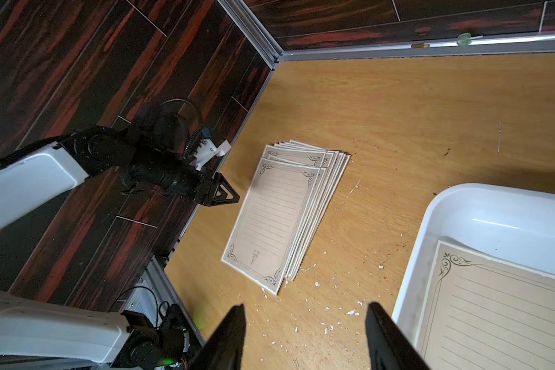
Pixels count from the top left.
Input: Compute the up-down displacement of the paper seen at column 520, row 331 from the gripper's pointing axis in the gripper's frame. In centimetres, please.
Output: Shift 17.2 cm down to line up.
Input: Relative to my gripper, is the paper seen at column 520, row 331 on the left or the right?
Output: Confirmed: right.
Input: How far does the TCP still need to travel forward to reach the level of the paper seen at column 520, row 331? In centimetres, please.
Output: Looks like 10.8 cm.
